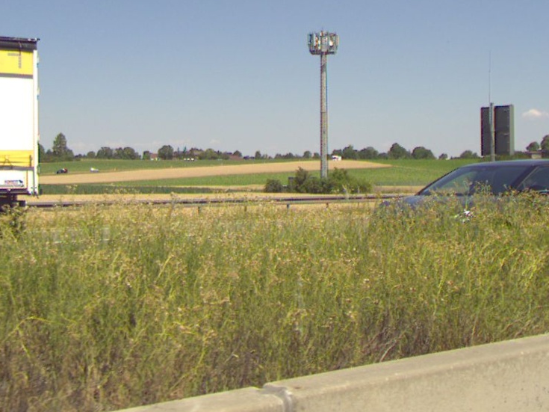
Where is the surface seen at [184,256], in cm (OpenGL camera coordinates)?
(-45, -24, -360)

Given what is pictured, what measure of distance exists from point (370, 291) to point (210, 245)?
0.83 metres

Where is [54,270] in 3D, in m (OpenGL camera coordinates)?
(-1.06, -0.30, -3.48)

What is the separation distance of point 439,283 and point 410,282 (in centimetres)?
43

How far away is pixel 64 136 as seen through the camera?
13801mm

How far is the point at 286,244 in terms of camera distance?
4.26 meters

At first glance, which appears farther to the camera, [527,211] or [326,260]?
[527,211]

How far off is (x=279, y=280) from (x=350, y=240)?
1.24 metres

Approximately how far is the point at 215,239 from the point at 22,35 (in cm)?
1122

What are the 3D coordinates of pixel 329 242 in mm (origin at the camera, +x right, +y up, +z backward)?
(301, -194, -4292)

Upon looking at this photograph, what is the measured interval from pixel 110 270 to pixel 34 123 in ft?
37.1

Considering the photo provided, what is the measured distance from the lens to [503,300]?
3.10 m

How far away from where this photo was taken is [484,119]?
40395 mm

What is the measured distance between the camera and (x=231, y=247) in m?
3.88

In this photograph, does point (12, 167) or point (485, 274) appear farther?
point (12, 167)

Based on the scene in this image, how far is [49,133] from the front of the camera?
45.2 feet

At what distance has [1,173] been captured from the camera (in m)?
13.2

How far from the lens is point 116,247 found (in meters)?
3.43

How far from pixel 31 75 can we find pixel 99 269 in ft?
37.4

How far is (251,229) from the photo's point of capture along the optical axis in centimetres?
399

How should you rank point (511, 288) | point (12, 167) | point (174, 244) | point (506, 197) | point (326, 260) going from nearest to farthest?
point (511, 288) → point (174, 244) → point (326, 260) → point (506, 197) → point (12, 167)

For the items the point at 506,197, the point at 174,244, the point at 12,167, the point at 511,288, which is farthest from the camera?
the point at 12,167

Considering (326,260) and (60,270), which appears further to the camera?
(326,260)
